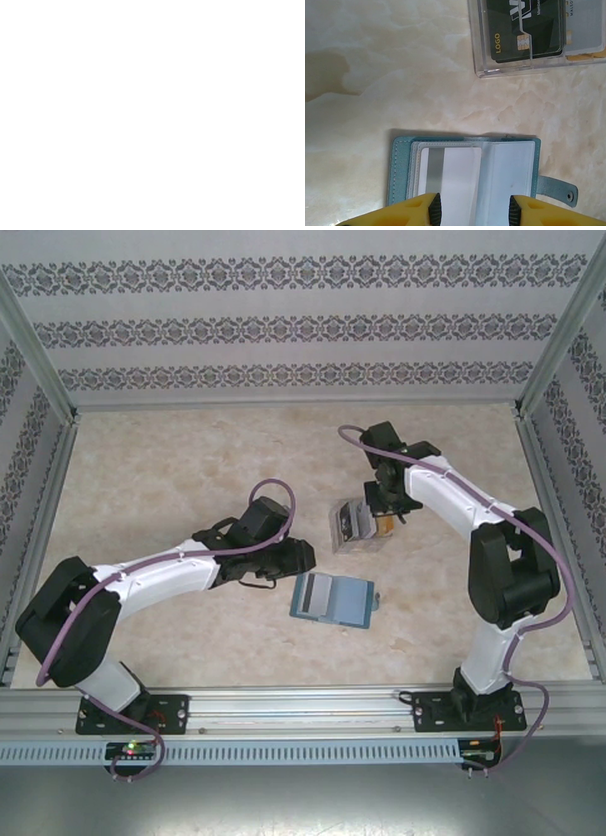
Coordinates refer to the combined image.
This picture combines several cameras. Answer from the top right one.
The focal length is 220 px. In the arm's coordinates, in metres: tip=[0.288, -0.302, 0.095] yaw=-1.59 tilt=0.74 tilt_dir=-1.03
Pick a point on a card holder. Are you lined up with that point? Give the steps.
Card holder: at (521, 176)
Where the gripper would land if lowered straight down: (413, 168)
Offset right in the picture ≈ 0.112 m
Offset up in the picture ≈ -0.027 m
Picture right, in the arm's axes = (cos(yaw), sin(yaw)) = (cos(-1.59), sin(-1.59)) = (-0.019, -1.000)
Picture up, in the arm's axes = (-sin(yaw), cos(yaw)) = (1.000, -0.019)
Move = offset right * picture right + offset up * picture up = 0.112 * (-0.019, -1.000) + (-0.027) * (1.000, -0.019) = (-0.029, -0.111) m
New position = tip + move = (0.288, -0.302) + (-0.029, -0.111) = (0.259, -0.413) m
Distance to move = sqrt((-0.029)^2 + (-0.111)^2) = 0.115 m
Lined up (within 0.02 m)? 0.115 >= 0.02, so no
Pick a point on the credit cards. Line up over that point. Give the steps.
Credit cards: at (526, 25)
Where the gripper would land if lowered straight down: (413, 168)
Offset right in the picture ≈ 0.092 m
Offset up in the picture ≈ 0.110 m
Picture right, in the arm's axes = (cos(yaw), sin(yaw)) = (cos(-1.59), sin(-1.59)) = (-0.019, -1.000)
Picture up, in the arm's axes = (-sin(yaw), cos(yaw)) = (1.000, -0.019)
Move = offset right * picture right + offset up * picture up = 0.092 * (-0.019, -1.000) + 0.110 * (1.000, -0.019) = (0.108, -0.094) m
New position = tip + move = (0.288, -0.302) + (0.108, -0.094) = (0.396, -0.396) m
Distance to move = sqrt(0.108^2 + (-0.094)^2) = 0.143 m
Lined up already (within 0.02 m)? 0.143 >= 0.02, so no
